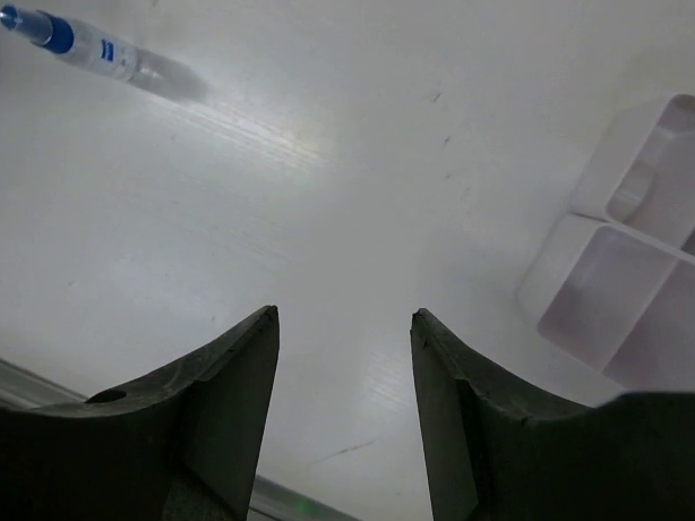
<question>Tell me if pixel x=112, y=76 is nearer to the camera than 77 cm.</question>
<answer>yep</answer>
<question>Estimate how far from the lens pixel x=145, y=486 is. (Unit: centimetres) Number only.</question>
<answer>6.3</answer>
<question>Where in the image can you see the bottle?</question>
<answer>x=96, y=48</answer>
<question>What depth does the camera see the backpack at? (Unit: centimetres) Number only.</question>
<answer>no backpack in view</answer>
